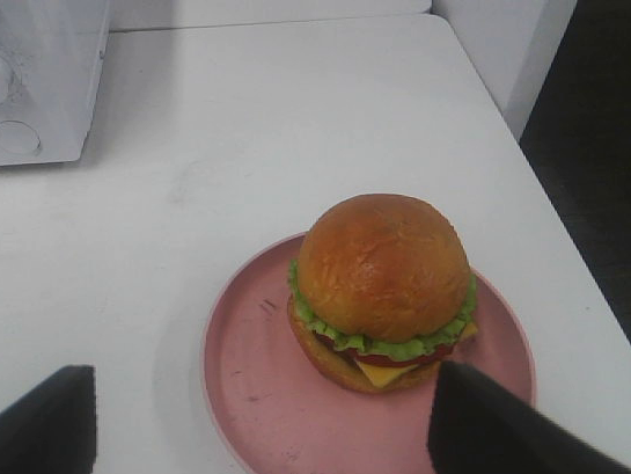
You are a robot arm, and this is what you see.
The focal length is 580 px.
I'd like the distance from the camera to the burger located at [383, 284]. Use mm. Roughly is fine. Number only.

305

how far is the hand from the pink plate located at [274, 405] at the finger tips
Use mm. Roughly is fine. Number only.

248

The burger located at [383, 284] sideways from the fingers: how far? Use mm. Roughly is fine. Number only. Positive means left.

-67

